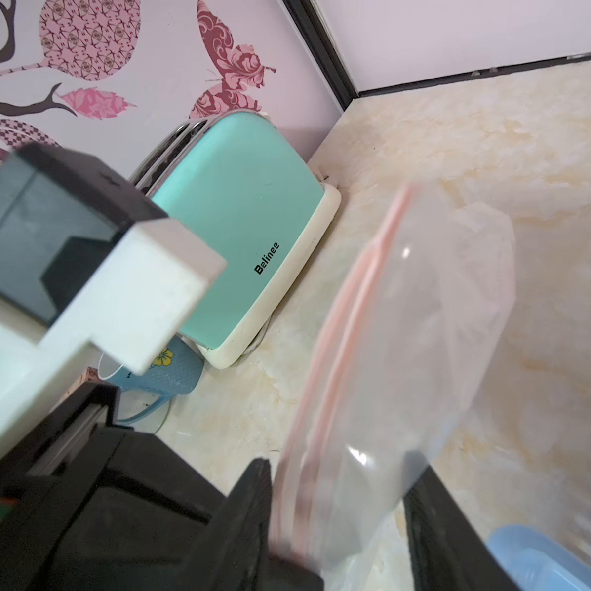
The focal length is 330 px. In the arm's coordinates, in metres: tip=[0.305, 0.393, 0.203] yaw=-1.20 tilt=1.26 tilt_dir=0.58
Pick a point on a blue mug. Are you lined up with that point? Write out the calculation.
Blue mug: at (172, 377)
Going straight down, the gripper lands at: (492, 549)
Gap right in the picture ~ -0.328 m
Gap up in the picture ~ 0.175 m
Picture right, in the arm's axes = (cos(yaw), sin(yaw)) = (cos(-1.20), sin(-1.20)) = (0.362, -0.932)
Picture up, in the arm's axes = (-sin(yaw), cos(yaw)) = (0.932, 0.362)
Move = gap right * picture right + gap up * picture up = -0.328 * (0.362, -0.932) + 0.175 * (0.932, 0.362) = (0.044, 0.369) m
New position = tip + move = (0.305, 0.393) + (0.044, 0.369) = (0.349, 0.762) m
Distance to move = sqrt(0.044**2 + 0.369**2) = 0.372 m
Lined up (within 0.02 m)? 0.372 >= 0.02, so no
